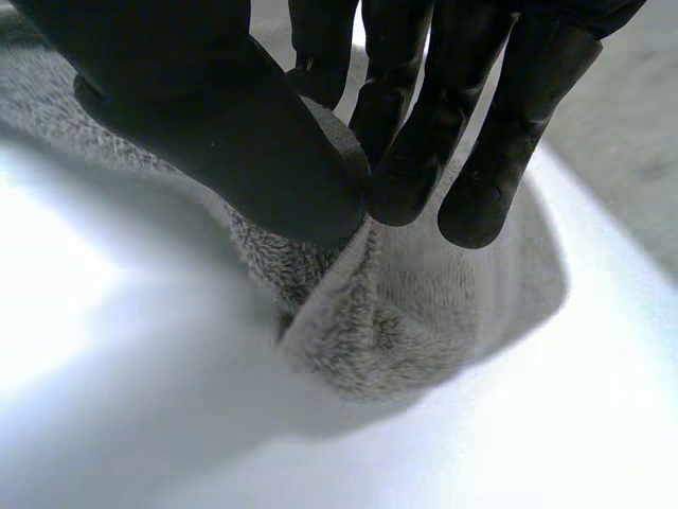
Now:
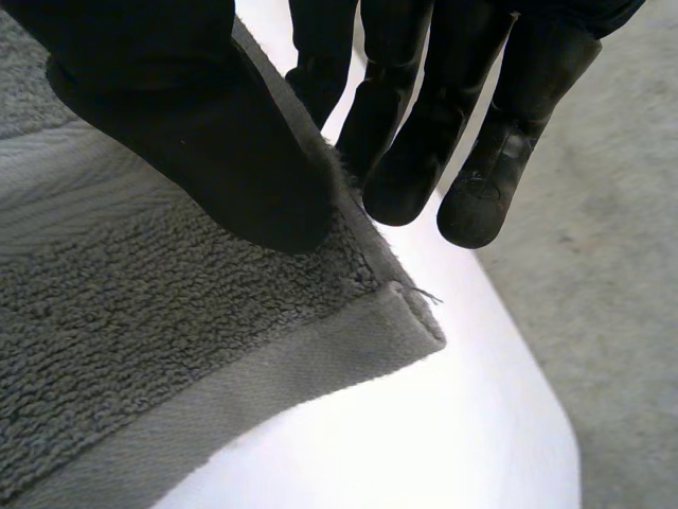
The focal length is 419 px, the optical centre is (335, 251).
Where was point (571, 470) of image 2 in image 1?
out of view
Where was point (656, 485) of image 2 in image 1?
out of view
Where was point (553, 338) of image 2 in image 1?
out of view
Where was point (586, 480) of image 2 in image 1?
out of view
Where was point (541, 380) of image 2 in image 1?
out of view
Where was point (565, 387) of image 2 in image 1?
out of view
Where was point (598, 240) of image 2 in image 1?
out of view
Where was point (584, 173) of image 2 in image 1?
out of view
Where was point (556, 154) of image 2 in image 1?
out of view
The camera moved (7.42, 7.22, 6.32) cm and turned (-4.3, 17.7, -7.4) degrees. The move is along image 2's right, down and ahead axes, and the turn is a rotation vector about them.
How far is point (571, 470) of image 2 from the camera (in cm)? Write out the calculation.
Same point in image 1: out of view, so can't triangulate
Depth by eye ≈ 49.7 cm
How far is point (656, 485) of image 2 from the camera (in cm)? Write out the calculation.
Same point in image 1: out of view, so can't triangulate
Depth by eye ≈ 52.1 cm
